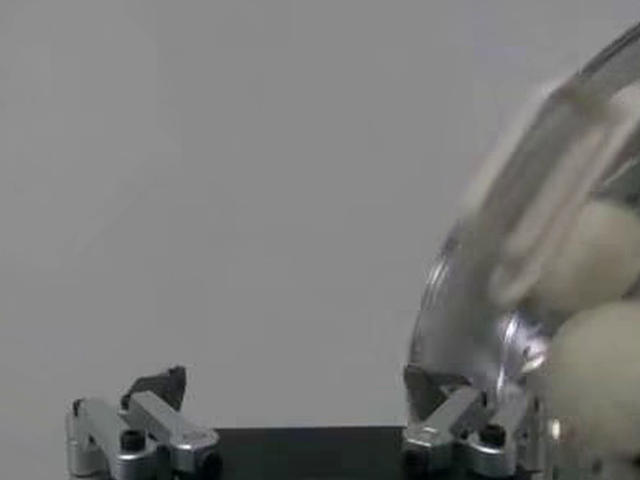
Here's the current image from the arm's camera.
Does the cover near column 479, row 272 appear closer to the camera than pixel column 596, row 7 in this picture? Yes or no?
yes
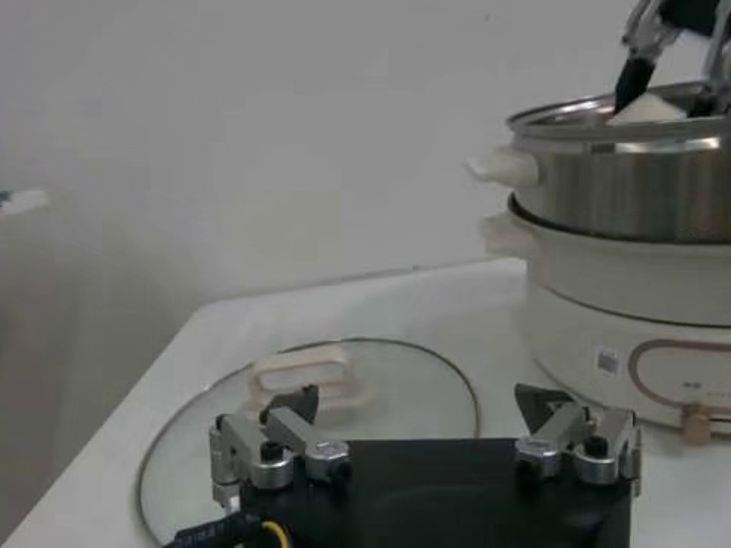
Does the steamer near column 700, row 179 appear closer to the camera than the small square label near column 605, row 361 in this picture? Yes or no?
yes
